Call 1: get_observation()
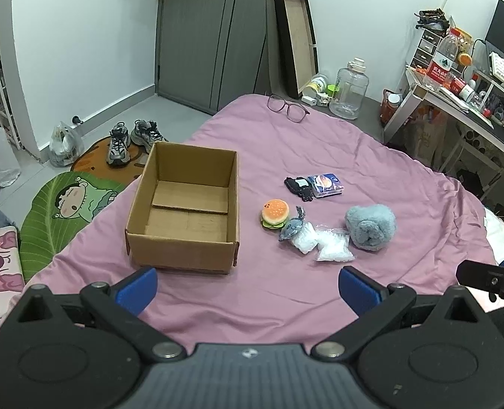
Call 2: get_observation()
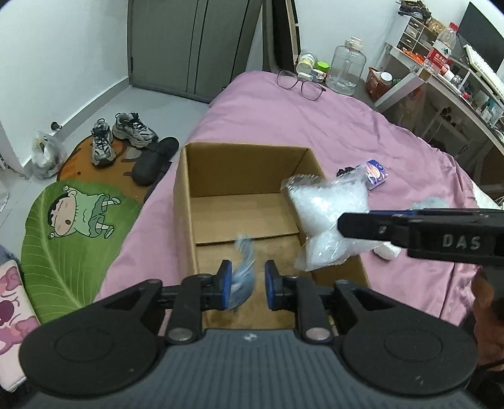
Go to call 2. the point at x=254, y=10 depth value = 82.2 cm.
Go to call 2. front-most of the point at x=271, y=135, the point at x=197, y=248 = The point at x=197, y=248.
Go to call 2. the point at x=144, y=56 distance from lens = 112.2 cm.
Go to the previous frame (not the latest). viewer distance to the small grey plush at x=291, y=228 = 47.2 cm.
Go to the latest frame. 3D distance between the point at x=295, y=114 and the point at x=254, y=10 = 81.6 cm.
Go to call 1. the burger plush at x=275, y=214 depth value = 50.5 cm.
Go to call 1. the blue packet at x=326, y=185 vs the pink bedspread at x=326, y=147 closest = The blue packet.
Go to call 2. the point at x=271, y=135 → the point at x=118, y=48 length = 129.8 cm.
